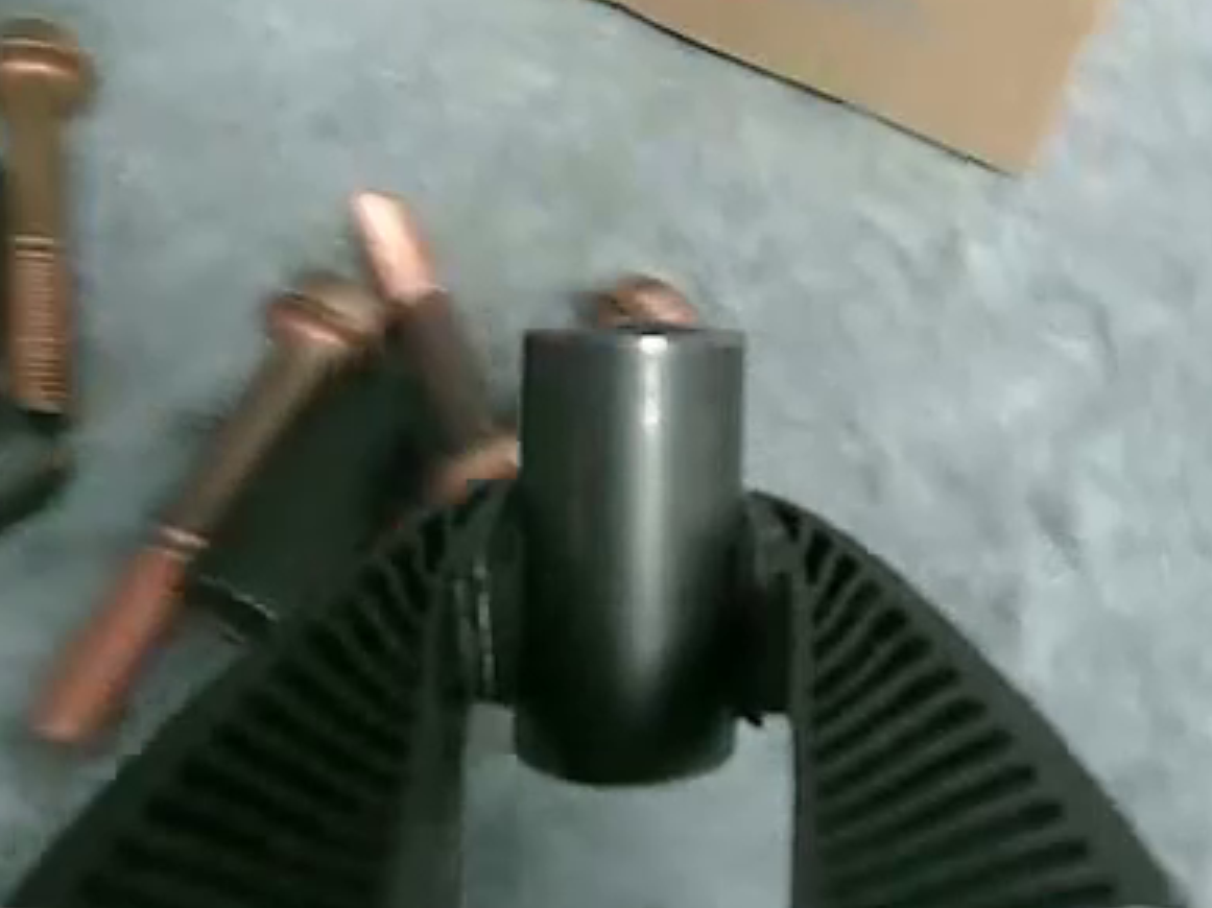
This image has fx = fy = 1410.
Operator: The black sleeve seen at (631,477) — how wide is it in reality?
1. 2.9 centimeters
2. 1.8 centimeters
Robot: 2
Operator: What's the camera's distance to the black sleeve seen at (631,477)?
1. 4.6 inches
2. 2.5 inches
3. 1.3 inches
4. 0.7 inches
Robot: 1
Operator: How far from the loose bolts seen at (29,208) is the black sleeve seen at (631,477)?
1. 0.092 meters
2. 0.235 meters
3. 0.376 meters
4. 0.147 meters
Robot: 4
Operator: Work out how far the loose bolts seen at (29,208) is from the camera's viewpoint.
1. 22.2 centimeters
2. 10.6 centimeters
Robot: 1
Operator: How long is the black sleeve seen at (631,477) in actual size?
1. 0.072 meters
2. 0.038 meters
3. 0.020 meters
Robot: 2
